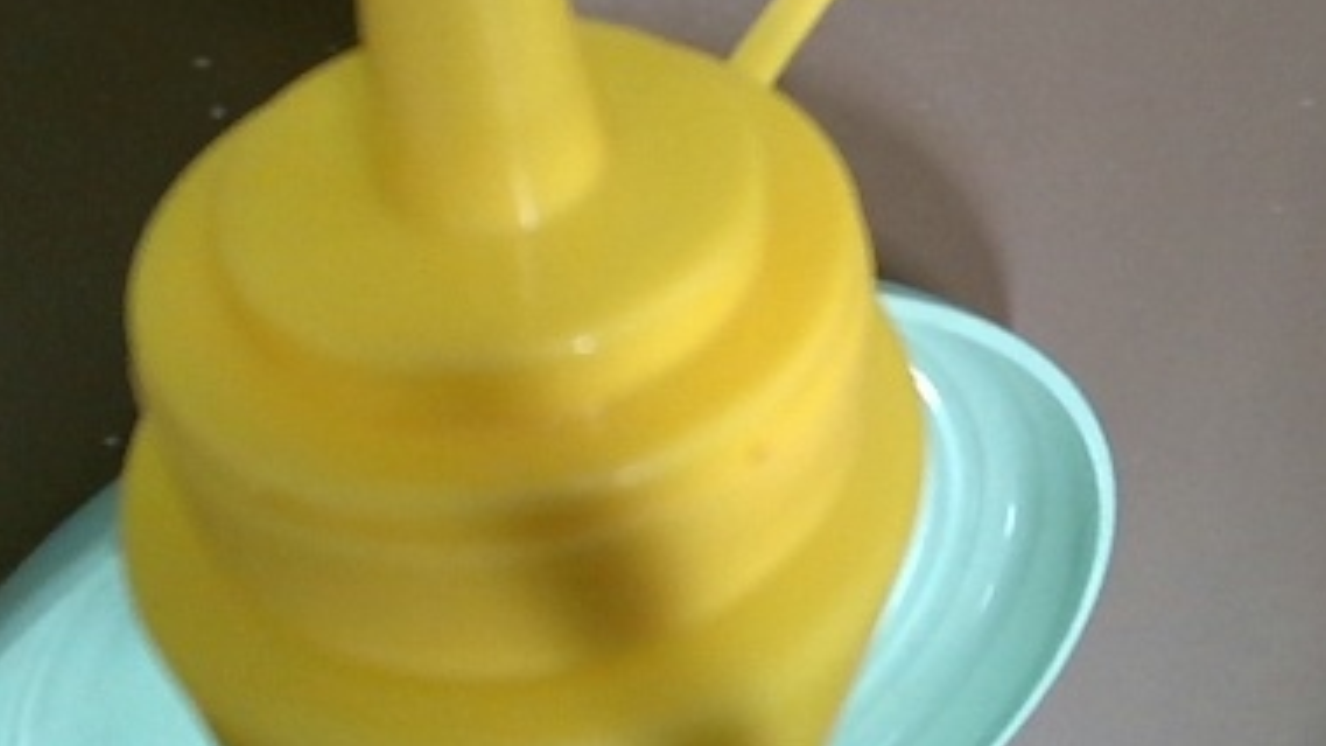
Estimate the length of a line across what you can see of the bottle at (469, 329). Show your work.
Real size ≈ 5.9 cm
Edge pixels: (146, 234), (921, 464)
Apparent size = √((921 - 146)² + (464 - 234)²) = 808 px
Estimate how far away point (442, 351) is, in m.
0.079
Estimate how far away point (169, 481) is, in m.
0.090
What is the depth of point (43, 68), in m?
0.138
